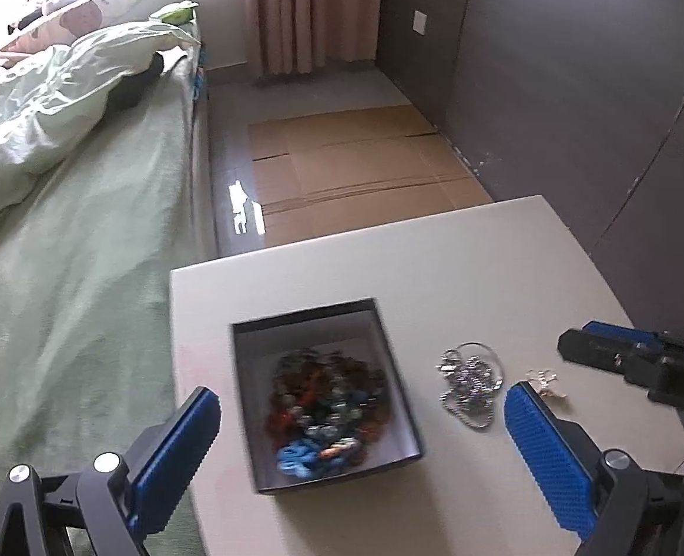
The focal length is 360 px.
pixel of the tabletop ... (481, 257)
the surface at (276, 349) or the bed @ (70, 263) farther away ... the bed @ (70, 263)
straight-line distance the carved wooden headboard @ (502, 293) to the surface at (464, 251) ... carved wooden headboard not visible
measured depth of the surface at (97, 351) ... 281 mm
